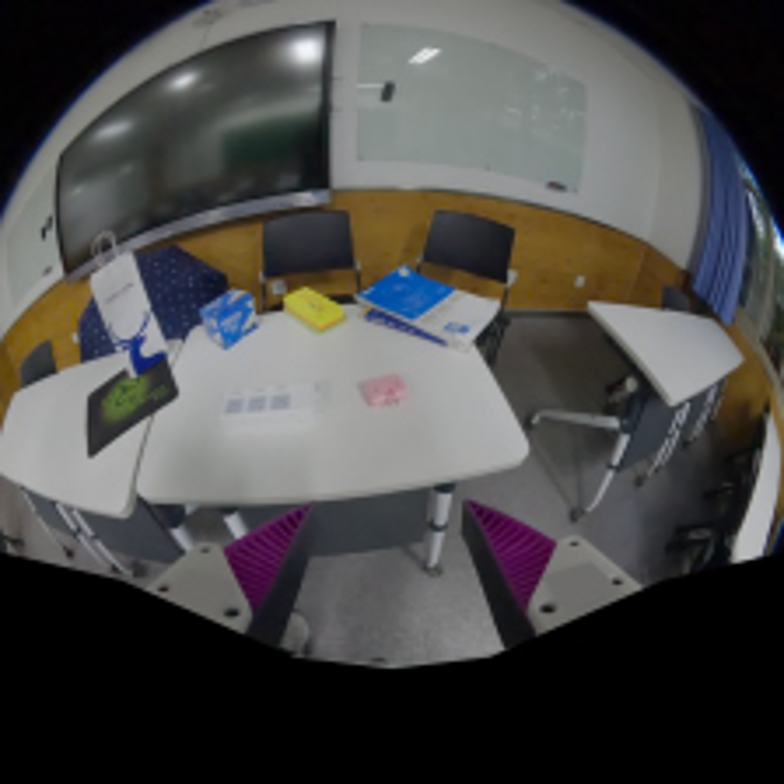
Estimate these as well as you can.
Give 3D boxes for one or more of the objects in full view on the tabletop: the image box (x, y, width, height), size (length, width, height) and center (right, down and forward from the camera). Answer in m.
- pink sticky note pad: [360, 374, 46, 32]; [0.072, 0.049, 0.030]; [-0.014, 0.001, 0.543] m

